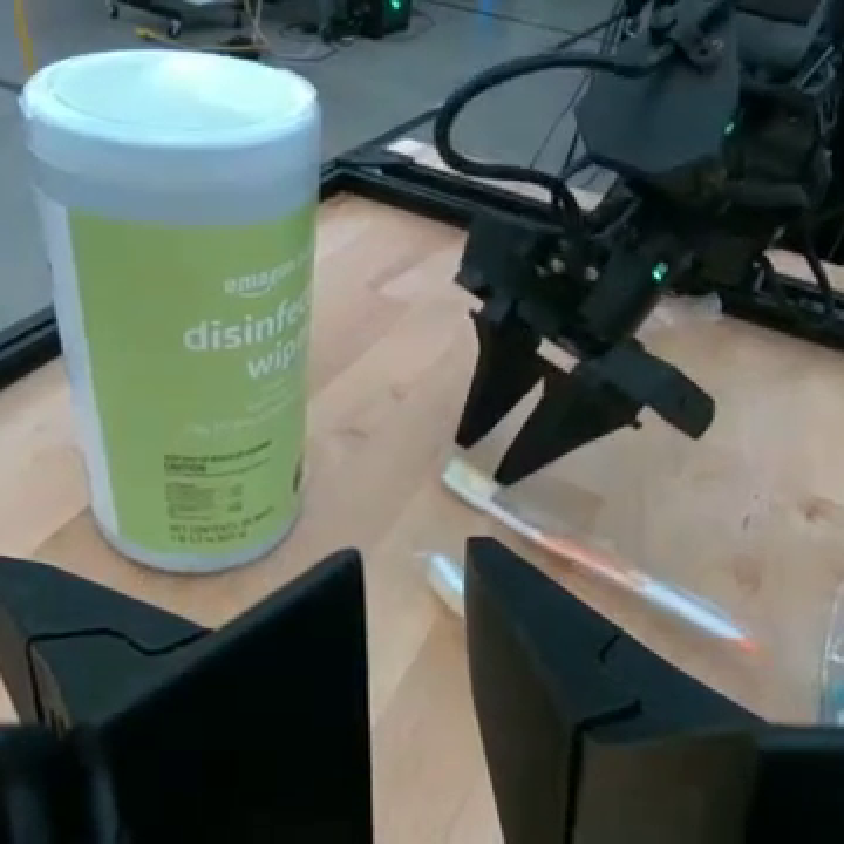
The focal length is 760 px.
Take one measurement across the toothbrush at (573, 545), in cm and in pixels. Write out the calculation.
Real span: about 19.0 cm
Endpoints: (446, 472), (757, 651)
Span in the image = sqrt((757 - 446)^2 + (651 - 472)^2) = 359 px
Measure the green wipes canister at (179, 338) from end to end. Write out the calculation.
Real span: about 22.7 cm
Endpoints: (167, 51), (190, 571)
Span in the image = sqrt((190 - 167)^2 + (571 - 51)^2) = 521 px
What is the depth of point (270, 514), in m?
0.370
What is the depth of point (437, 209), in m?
0.740
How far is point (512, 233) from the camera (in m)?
0.376
